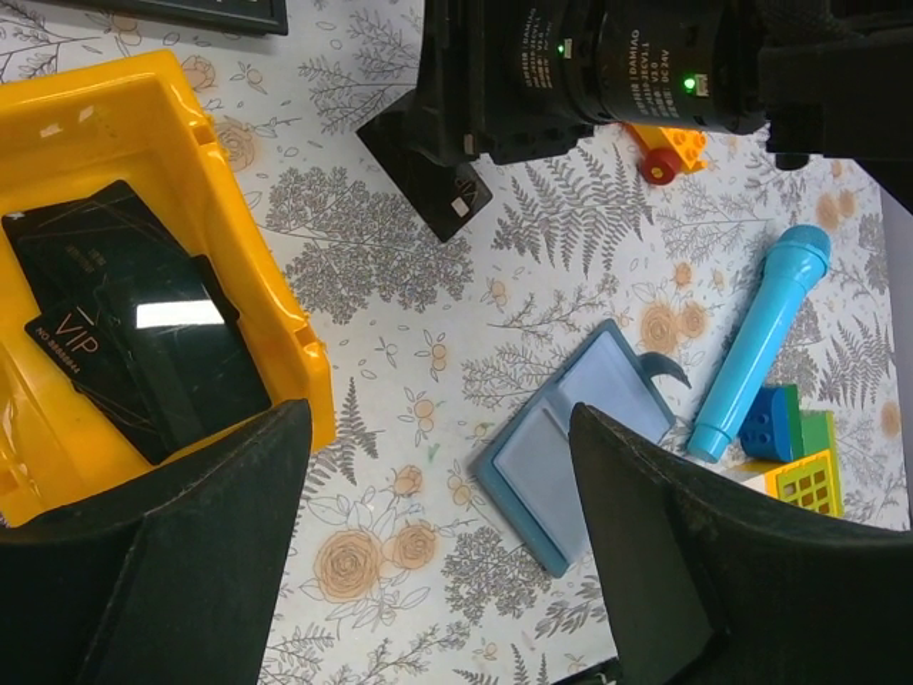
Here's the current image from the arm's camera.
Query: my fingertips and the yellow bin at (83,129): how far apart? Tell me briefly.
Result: Something like 19.4 centimetres.
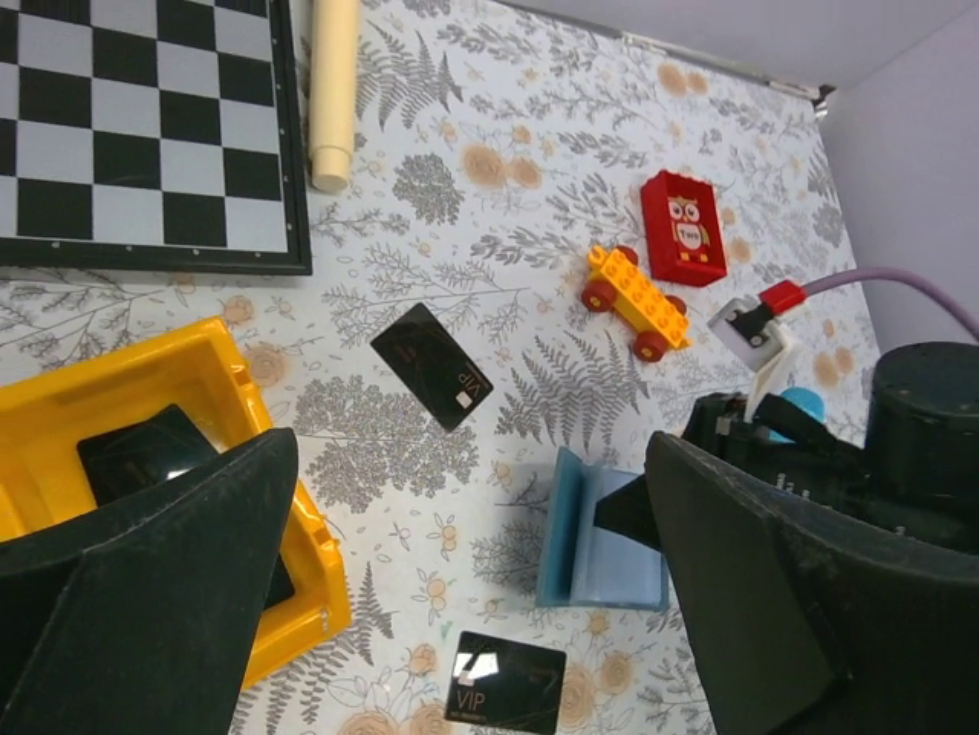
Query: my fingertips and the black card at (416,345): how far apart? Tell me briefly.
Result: Something like 28.9 centimetres.
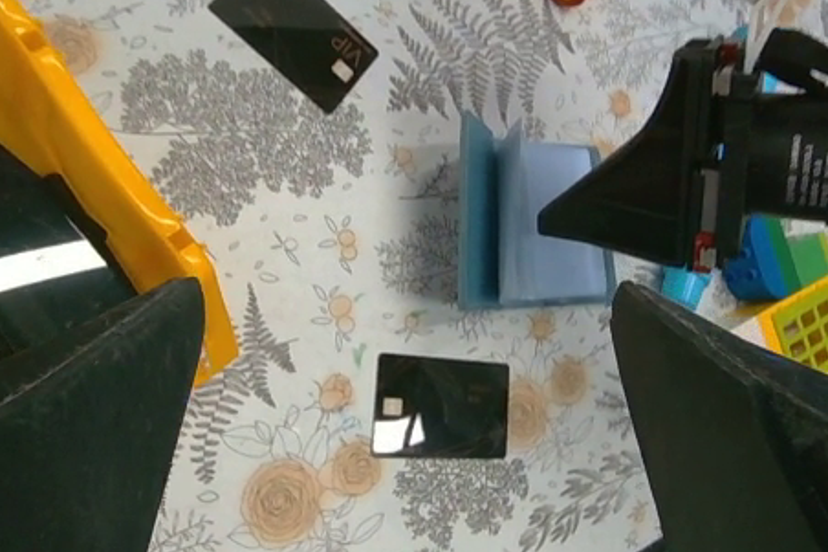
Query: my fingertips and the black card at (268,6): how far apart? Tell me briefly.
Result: Something like 28.3 centimetres.
